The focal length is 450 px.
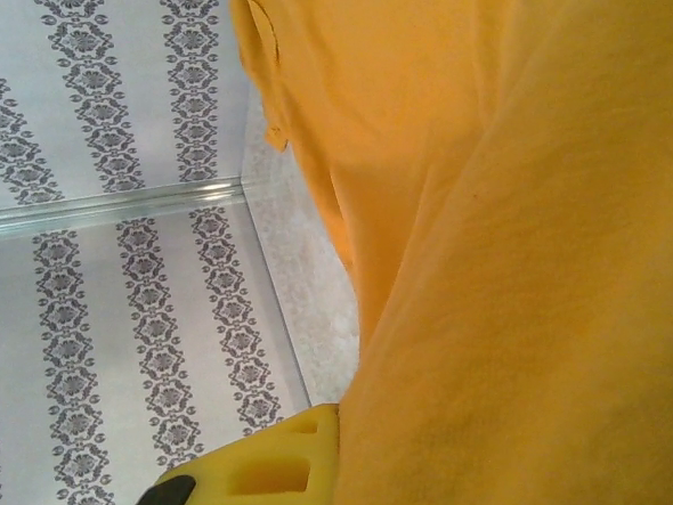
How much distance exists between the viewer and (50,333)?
716 millimetres

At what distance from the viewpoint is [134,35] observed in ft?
1.869

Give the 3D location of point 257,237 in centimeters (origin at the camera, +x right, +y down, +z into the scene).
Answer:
(-15.6, -2.9, 88.6)

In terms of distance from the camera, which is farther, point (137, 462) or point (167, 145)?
point (167, 145)

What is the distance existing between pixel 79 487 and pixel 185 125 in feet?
1.862

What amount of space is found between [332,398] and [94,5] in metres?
0.556

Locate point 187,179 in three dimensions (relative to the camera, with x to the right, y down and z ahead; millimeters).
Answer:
(-284, -139, 855)

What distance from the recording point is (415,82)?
0.265 m

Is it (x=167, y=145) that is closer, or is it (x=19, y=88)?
(x=19, y=88)

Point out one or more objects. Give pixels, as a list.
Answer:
- cloth [518, 265]

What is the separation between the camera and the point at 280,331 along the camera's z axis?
0.810 meters

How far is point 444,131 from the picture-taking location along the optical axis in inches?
9.60

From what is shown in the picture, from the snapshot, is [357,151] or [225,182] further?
[225,182]

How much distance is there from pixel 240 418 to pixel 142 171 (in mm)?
462

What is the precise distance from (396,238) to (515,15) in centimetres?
15.4

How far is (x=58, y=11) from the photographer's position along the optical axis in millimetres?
516

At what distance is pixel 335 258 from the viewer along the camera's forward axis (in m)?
0.459

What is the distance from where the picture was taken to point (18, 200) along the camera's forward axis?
750mm
